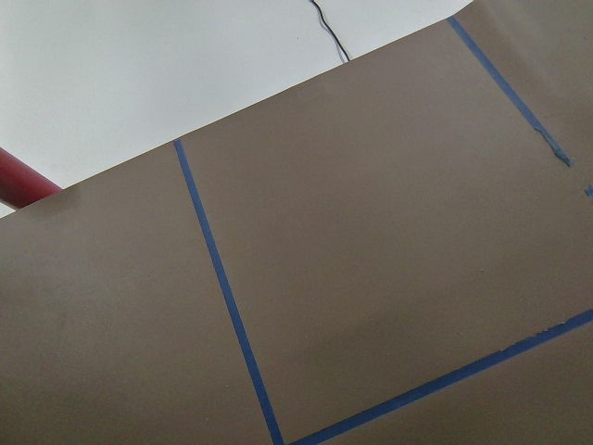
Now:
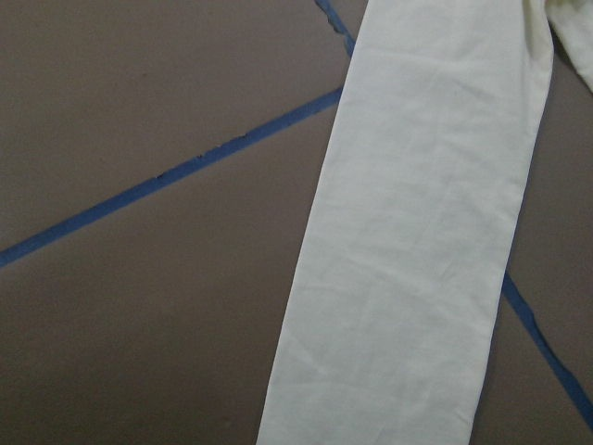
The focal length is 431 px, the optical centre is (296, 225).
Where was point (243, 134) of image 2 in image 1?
[562, 323]
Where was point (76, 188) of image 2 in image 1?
[442, 354]
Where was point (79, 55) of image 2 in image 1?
[431, 255]
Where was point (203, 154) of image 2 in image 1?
[533, 336]
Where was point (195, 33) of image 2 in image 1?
[514, 243]
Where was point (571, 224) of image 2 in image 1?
out of view
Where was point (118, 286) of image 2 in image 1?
[482, 431]
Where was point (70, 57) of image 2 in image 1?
[426, 256]
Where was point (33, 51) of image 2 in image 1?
[399, 250]
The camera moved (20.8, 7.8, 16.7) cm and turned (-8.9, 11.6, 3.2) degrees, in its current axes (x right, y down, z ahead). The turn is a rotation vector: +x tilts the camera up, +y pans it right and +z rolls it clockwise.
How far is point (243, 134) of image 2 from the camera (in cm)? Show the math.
In image 1: (562, 323)
Lens distortion: small
Corrected for the turn = (562, 323) rotated by (8.9, -11.6, -3.2) degrees = (452, 237)
Parallax in x = 452 - 243 = 209 px
Pixels from centre = 452 - 296 = 156 px
Depth = (focal length × move right - pixels from centre × move ahead) / parallax = (431 × 20.8 - 156 × 16.7) / 209 = (8964.8 - 2605.2) / 209 = 6359.6 / 209 = 30.4 cm
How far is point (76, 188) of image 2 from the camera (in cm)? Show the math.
In image 1: (442, 354)
Lens distortion: small
Corrected for the turn = (442, 354) rotated by (8.9, -11.6, -3.2) degrees = (351, 274)
Parallax in x = 351 - 76 = 275 px
Pixels from centre = 351 - 296 = 55 px
Depth = (focal length × move right - pixels from centre × move ahead) / parallax = (431 × 20.8 - 55 × 16.7) / 275 = (8964.8 - 918.5) / 275 = 8046.3 / 275 = 29.3 cm
